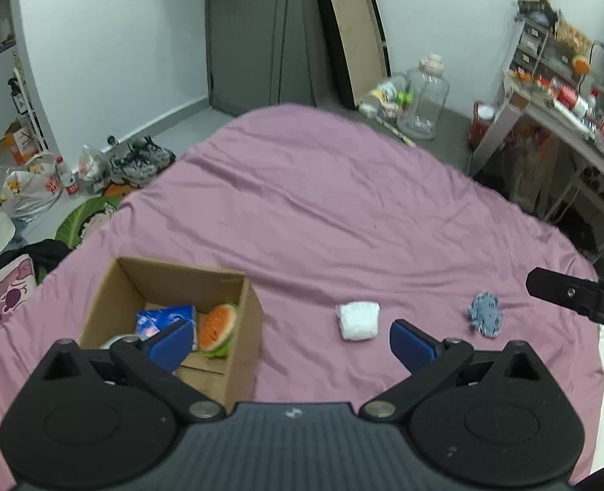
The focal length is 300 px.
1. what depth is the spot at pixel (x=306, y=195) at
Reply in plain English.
The camera sees the spot at pixel (x=306, y=195) at a depth of 47.4 centimeters.
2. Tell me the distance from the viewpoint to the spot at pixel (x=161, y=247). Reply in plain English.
Looking through the camera, the spot at pixel (x=161, y=247) is about 38.3 centimeters away.
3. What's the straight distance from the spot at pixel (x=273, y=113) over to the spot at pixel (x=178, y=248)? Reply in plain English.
The segment joining the spot at pixel (x=273, y=113) and the spot at pixel (x=178, y=248) has a length of 40.1 centimeters.
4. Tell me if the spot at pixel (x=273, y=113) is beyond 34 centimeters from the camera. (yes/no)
Yes.
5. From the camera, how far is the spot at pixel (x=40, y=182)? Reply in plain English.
Seen from the camera, the spot at pixel (x=40, y=182) lies at a depth of 90.1 centimeters.
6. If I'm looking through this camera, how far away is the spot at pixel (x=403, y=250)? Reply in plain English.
Judging by eye, the spot at pixel (x=403, y=250) is 42.4 centimeters from the camera.
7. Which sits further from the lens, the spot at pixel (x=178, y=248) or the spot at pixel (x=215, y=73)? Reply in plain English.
For the spot at pixel (x=215, y=73) versus the spot at pixel (x=178, y=248), the deeper object is the spot at pixel (x=215, y=73).
